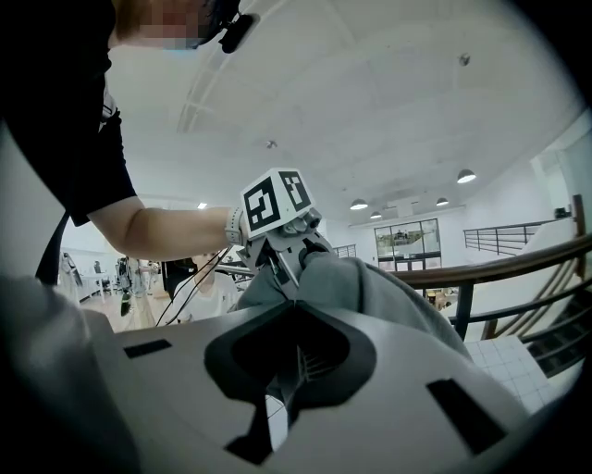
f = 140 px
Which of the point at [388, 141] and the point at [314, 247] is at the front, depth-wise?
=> The point at [314, 247]
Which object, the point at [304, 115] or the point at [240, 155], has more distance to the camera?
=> The point at [240, 155]
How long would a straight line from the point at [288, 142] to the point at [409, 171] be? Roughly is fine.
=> ~4.4m
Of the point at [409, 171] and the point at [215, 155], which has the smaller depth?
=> The point at [215, 155]
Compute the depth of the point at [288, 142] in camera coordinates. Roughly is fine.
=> ~2.9m
